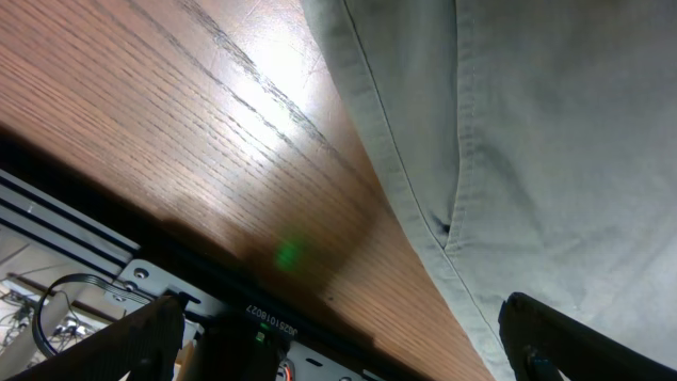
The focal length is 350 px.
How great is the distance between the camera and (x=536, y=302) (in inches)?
3.29

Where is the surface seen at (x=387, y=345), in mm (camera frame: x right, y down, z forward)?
(43, 136, 304)

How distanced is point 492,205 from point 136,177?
0.21m

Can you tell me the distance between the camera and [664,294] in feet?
0.75

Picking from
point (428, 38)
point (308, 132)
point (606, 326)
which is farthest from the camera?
point (606, 326)

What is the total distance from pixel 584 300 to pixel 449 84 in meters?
0.20

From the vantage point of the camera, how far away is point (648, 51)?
5.53 inches

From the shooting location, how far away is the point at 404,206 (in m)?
0.20

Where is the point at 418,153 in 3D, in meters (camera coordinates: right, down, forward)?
(0.042, -0.020, 0.182)

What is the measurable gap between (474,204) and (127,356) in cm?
17.9

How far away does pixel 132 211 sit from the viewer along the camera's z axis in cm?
23.2

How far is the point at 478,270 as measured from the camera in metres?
0.23

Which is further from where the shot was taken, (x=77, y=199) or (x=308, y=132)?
(x=77, y=199)

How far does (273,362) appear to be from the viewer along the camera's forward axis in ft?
0.84

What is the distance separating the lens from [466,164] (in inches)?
7.22

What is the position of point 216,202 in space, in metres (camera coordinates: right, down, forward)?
(-0.077, 0.007, 0.219)

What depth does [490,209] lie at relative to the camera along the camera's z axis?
0.656 ft

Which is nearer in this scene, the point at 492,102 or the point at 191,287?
the point at 492,102

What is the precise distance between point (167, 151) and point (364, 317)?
191 mm

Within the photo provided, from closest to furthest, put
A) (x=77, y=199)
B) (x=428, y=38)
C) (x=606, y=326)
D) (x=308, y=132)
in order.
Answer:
(x=428, y=38)
(x=308, y=132)
(x=77, y=199)
(x=606, y=326)

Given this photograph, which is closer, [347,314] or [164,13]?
[164,13]

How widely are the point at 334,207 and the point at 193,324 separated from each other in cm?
13.4

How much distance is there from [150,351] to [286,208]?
0.14 metres
